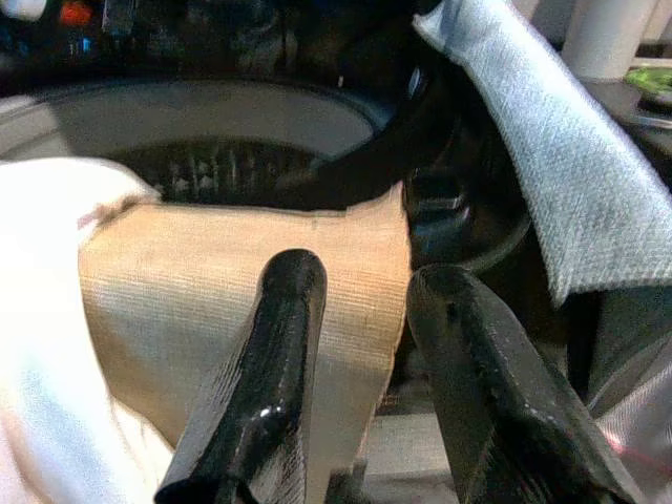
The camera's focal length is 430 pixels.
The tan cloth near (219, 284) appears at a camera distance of 14.4 cm.
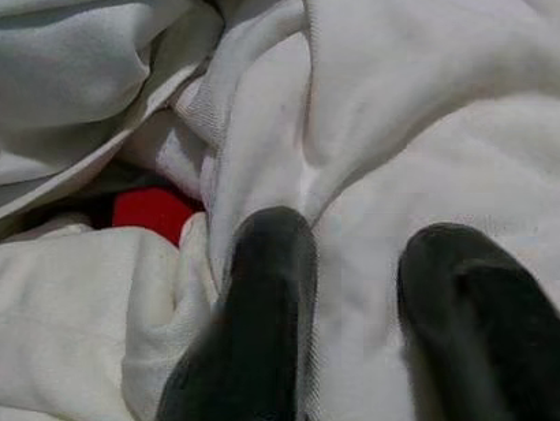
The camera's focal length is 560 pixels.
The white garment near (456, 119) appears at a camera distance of 12.8 cm.
